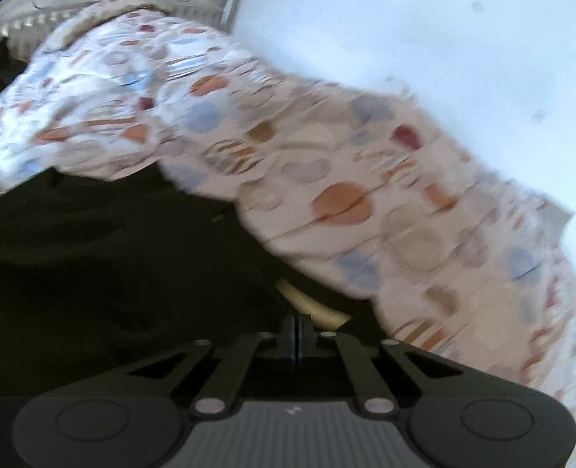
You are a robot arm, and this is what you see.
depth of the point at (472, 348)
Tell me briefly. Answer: The estimated depth of the point at (472, 348) from the camera is 20.0 centimeters.
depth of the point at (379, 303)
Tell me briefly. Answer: The estimated depth of the point at (379, 303) from the camera is 21.4 centimeters.
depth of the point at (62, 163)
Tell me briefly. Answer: The estimated depth of the point at (62, 163) from the camera is 28.4 centimeters.
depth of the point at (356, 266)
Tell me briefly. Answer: The estimated depth of the point at (356, 266) from the camera is 23.2 centimeters.
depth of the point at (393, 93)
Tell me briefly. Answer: The estimated depth of the point at (393, 93) from the camera is 106.6 centimeters.
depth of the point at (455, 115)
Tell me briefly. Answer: The estimated depth of the point at (455, 115) from the camera is 93.1 centimeters.
